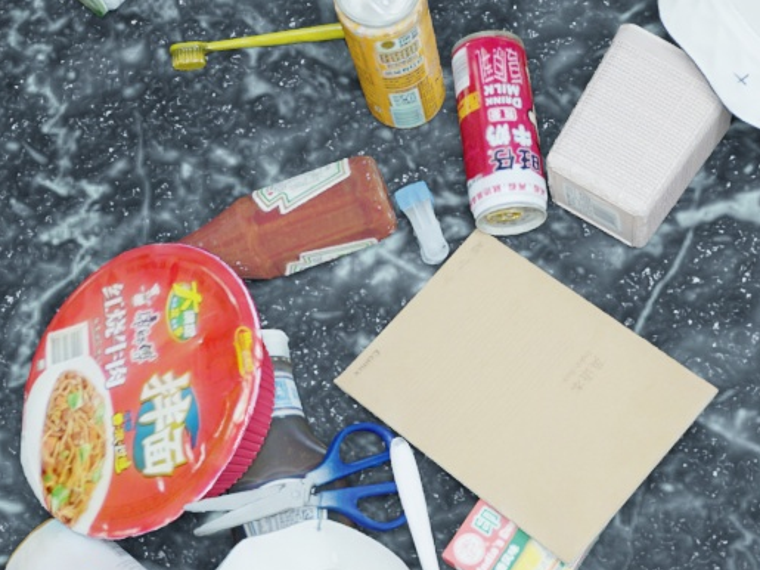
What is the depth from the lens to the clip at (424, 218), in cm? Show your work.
Edge pixels: (406, 185), (443, 262)
Actual span parallel to the image plane ≈ 5.9 cm
Span in pixels = √((443 - 406)² + (262 - 185)²) = 85 px
Focal length ≈ 1350 px
Depth = focal length · actual span / span in pixels = 1350 · 5.9 / 85 = 93.7 cm
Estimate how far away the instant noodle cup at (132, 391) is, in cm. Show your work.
Edge pixels: (143, 245), (143, 534)
Actual span parallel to the image plane ≈ 18.6 cm
Span in pixels = 534 - 245 = 289 px
Depth = focal length · actual span / span in pixels = 1350 · 18.6 / 289 = 86.9 cm
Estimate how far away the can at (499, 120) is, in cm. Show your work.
Edge pixels: (486, 30), (515, 234)
Actual span parallel to the image plane ≈ 14.3 cm
Span in pixels = √((515 - 486)² + (234 - 30)²) = 206 px
Depth = focal length · actual span / span in pixels = 1350 · 14.3 / 206 = 93.7 cm
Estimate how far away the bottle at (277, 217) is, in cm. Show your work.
Edge pixels: (185, 243), (381, 174)
Actual span parallel to the image plane ≈ 14.2 cm
Span in pixels = √((381 - 185)² + (243 - 174)²) = 208 px
Depth = focal length · actual span / span in pixels = 1350 · 14.2 / 208 = 92.2 cm
